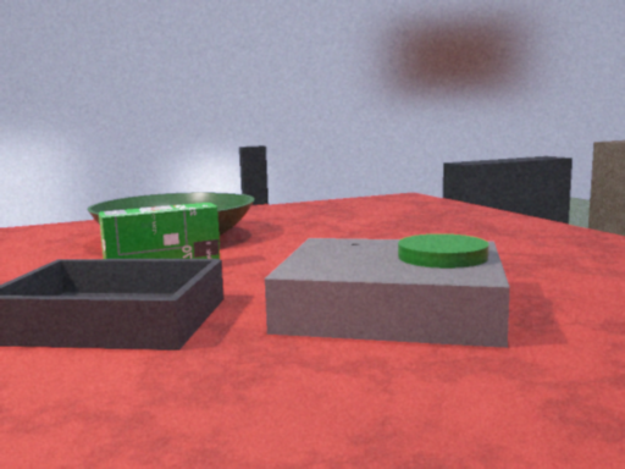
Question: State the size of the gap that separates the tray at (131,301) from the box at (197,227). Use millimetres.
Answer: Approximately 30 millimetres

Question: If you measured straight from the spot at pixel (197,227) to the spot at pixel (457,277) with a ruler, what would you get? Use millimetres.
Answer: Approximately 199 millimetres

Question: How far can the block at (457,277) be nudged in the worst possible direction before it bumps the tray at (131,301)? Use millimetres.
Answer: Approximately 36 millimetres

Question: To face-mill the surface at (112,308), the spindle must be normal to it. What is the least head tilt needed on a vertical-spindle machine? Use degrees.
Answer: Approximately 90°

